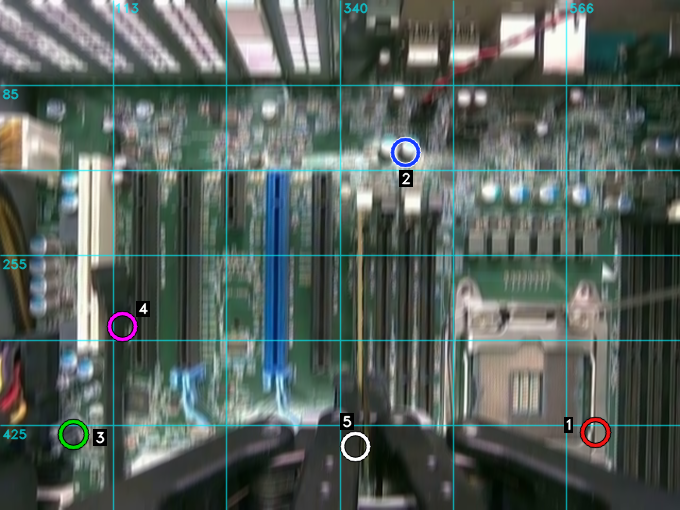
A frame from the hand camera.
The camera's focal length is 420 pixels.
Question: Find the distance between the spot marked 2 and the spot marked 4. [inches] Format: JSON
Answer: {"value_in": 5.8}

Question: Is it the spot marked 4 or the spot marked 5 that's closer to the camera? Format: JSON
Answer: {"value": "spot marked 5"}

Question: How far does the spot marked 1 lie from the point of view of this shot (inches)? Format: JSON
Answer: {"value_in": 7.6}

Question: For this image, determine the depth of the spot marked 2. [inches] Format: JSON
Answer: {"value_in": 7.4}

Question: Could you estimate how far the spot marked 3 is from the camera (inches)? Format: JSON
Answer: {"value_in": 7.7}

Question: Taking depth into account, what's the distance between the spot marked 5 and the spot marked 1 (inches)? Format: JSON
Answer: {"value_in": 6.2}

